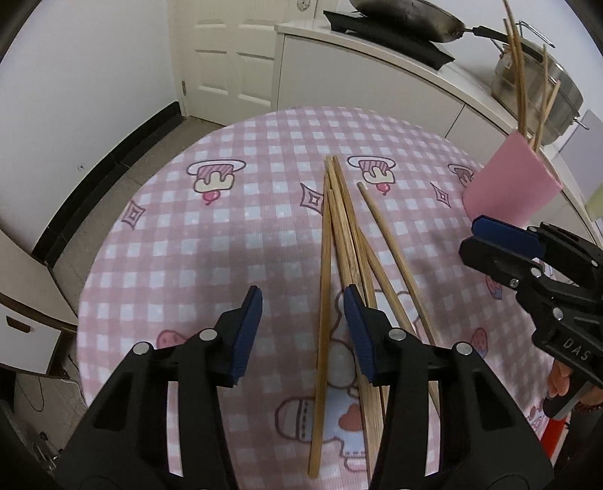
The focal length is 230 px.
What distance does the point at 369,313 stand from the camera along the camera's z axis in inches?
3.67

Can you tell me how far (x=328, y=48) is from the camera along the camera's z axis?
1.119ft

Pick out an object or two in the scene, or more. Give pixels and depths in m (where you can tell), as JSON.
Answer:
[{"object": "white door", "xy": [234, 56], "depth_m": 0.880}, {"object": "pink cup", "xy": [512, 188]}, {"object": "steel pot", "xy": [543, 87]}, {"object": "pink checked tablecloth", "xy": [225, 225], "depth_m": 0.164}, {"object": "wok", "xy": [410, 19]}, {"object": "white counter", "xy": [377, 49], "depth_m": 0.306}]

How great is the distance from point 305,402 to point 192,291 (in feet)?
0.325

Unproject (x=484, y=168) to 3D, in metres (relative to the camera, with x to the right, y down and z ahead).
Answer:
(0.194, -0.068, 0.186)

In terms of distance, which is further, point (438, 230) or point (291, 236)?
point (438, 230)

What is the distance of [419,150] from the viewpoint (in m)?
0.251

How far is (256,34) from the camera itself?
2.452 ft

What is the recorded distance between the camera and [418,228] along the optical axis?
0.188 m

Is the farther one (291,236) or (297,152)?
(297,152)

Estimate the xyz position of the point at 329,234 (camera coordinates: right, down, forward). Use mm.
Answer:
(20, 1, 169)

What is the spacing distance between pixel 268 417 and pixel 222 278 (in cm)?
9.4

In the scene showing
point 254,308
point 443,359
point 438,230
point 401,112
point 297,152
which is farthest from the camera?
point 401,112

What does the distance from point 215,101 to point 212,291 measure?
138.8 cm

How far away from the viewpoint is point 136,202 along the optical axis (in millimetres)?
163

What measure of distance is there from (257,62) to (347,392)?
120.4 centimetres

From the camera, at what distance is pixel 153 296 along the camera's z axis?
0.129 meters

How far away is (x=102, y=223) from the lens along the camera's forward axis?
2.834ft
